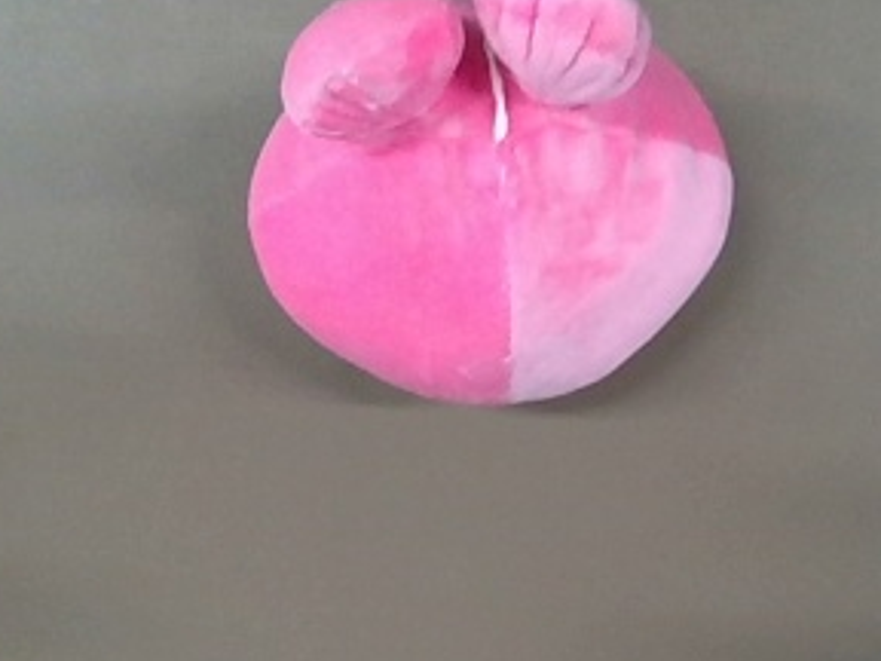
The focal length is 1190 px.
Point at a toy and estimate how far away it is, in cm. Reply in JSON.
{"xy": [487, 200], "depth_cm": 39.3}
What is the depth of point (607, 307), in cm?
42.6
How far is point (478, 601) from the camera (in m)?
0.571
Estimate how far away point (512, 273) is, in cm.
40.7
